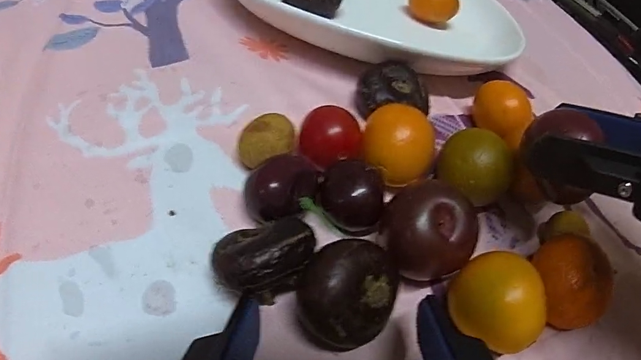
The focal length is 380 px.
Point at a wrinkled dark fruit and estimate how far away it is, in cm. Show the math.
Position in the image: (262, 261)
Opposite edges: (215, 278), (314, 251)
Span in the image = sqrt((314 - 215)**2 + (278 - 251)**2) = 103 px
True span ~ 3.4 cm
Depth = focal length * true span / span in the image = 380 * 3.4 / 103 = 12.5 cm
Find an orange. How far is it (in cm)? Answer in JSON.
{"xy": [497, 302], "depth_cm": 12.0}
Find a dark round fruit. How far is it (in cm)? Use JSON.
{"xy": [347, 294], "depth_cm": 11.4}
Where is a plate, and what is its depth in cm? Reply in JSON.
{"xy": [489, 45], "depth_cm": 28.4}
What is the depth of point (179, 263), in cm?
13.2
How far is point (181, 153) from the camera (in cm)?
16.0
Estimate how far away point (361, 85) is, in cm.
19.1
